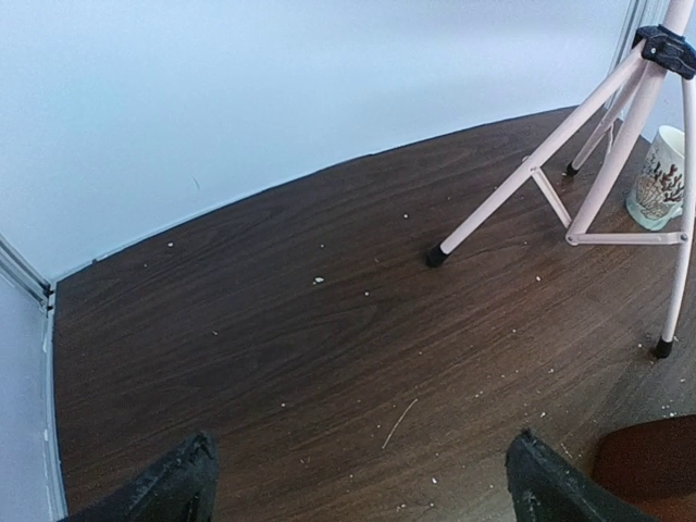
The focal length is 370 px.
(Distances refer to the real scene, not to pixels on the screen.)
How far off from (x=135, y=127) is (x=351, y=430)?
0.404 meters

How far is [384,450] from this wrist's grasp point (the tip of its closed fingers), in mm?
226

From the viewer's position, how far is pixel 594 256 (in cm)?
40.5

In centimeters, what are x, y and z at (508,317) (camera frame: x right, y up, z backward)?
(15.9, -4.8, -36.4)

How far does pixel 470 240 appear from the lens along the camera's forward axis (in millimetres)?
425

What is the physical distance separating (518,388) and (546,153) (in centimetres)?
22.0

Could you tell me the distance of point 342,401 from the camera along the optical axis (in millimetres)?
321

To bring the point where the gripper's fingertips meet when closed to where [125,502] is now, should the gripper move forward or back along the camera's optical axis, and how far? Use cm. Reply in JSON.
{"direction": "back", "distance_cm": 3.9}

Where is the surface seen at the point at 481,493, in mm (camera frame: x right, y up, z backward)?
(106, -191, -265)

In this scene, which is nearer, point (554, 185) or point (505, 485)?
point (505, 485)

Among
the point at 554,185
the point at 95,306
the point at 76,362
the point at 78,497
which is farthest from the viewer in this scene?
the point at 554,185

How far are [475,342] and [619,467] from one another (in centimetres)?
18.9

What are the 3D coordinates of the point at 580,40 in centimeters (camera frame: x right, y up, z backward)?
(42.5, 44.2, -51.5)

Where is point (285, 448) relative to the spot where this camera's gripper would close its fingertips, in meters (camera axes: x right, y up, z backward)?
(-0.066, -0.105, -0.203)

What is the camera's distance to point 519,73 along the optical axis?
0.529 meters

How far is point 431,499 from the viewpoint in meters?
0.266

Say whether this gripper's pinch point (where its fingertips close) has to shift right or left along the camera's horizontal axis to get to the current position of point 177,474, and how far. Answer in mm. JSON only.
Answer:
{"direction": "left", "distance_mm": 45}

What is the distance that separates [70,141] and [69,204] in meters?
0.092

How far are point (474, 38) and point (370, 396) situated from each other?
0.504m

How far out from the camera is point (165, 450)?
29.0 centimetres

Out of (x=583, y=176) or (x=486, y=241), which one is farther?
(x=583, y=176)

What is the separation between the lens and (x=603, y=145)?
0.552m

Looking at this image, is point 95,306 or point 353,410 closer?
point 353,410

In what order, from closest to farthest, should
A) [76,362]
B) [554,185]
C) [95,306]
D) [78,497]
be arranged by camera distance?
[78,497], [76,362], [95,306], [554,185]

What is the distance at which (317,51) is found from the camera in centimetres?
38.6

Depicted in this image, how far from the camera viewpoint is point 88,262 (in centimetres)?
43.6

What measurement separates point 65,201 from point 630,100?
676 mm
